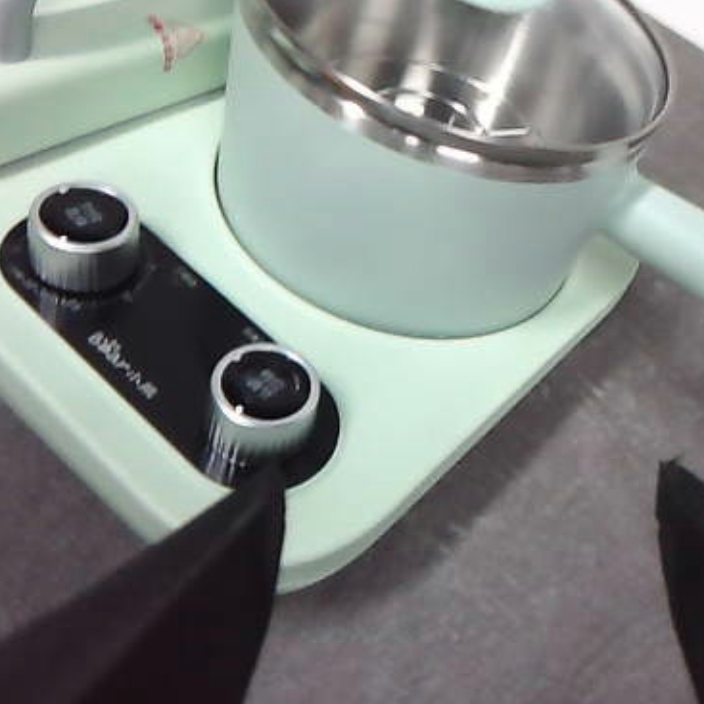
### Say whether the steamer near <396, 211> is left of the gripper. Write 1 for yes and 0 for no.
1

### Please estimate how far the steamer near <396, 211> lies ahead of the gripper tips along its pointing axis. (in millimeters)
About 162 millimeters.

